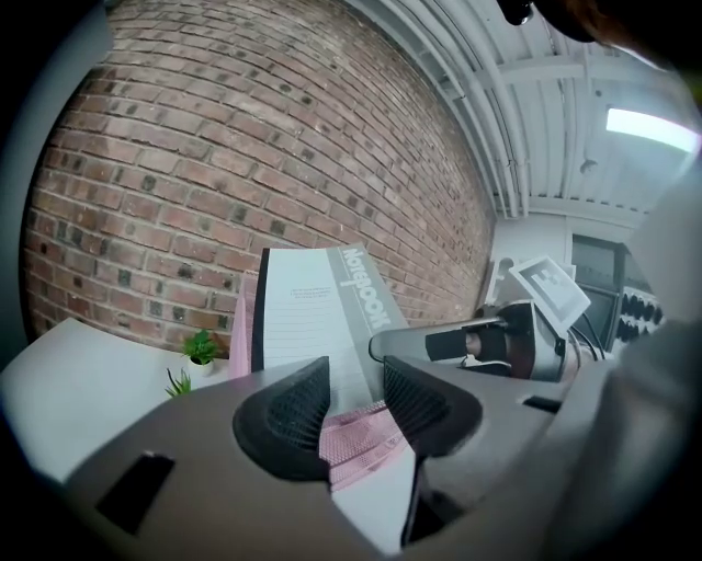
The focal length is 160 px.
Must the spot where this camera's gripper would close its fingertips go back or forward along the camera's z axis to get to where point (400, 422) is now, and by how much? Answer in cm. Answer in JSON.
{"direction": "back", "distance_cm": 3.7}

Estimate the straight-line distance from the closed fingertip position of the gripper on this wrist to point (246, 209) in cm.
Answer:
42.9

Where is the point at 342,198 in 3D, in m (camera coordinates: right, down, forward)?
(-0.032, -0.256, 0.500)

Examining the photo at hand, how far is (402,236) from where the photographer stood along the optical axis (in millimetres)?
703

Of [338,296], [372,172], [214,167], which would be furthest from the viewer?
[372,172]

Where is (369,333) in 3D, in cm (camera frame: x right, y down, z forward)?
(1.4, 4.9, 14.1)

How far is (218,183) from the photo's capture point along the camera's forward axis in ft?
0.978

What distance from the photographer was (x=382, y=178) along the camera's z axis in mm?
573

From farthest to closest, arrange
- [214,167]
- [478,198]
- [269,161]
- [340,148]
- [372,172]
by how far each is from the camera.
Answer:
1. [478,198]
2. [372,172]
3. [340,148]
4. [269,161]
5. [214,167]

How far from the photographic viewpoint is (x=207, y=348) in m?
0.288

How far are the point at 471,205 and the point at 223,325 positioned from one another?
5.701ft

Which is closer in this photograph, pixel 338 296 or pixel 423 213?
pixel 338 296

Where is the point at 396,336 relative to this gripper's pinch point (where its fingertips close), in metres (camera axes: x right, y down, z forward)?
(0.025, -0.008, 0.010)

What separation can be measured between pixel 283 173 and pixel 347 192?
20.8 cm

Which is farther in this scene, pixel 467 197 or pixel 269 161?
pixel 467 197

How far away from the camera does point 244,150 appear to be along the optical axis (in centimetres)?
30.8

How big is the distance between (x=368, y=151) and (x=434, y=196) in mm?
496

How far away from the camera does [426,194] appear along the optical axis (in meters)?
0.751

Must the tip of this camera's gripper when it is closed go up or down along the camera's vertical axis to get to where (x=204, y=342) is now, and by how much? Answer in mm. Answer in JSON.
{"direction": "down", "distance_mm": 97}

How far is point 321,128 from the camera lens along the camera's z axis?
0.400 metres

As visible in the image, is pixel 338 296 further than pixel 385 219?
No

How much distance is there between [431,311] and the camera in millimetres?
1045

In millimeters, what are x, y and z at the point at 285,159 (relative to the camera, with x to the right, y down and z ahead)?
(-182, -323, 373)

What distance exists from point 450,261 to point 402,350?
1.167 m

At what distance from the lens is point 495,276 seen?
5.392ft

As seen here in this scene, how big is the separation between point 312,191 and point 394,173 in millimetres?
376

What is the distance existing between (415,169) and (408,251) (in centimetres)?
39.8
